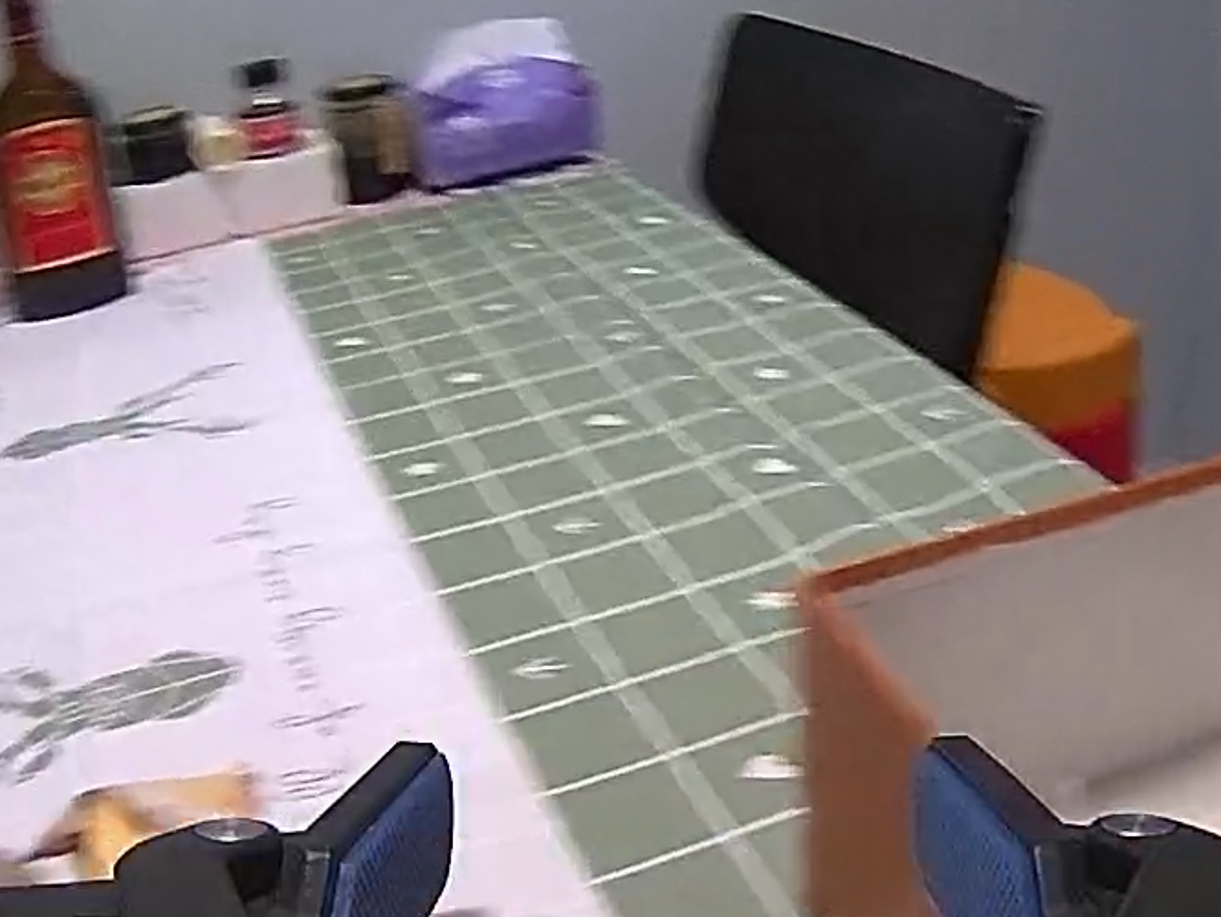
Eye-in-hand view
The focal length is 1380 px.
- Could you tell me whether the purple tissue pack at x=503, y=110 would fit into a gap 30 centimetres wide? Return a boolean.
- True
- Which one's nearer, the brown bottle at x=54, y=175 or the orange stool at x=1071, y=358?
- The brown bottle is in front.
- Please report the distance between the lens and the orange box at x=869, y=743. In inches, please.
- Around 13.3 inches.
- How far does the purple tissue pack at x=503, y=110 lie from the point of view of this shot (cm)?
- I'd estimate 111.3 centimetres.
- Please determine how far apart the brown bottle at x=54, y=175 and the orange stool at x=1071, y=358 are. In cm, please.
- Approximately 84.1 centimetres.
